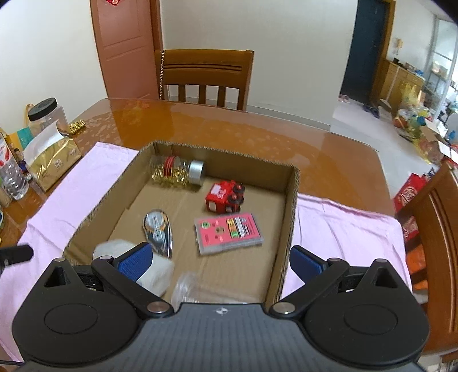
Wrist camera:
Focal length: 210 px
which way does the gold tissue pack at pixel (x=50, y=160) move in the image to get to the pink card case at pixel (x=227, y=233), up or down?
down
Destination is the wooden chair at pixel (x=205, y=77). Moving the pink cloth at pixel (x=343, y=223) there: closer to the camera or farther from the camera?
farther
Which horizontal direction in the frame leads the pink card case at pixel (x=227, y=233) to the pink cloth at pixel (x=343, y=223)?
right
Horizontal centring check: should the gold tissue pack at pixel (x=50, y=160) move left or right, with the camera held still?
right
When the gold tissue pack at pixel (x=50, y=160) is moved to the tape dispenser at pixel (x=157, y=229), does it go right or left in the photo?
right
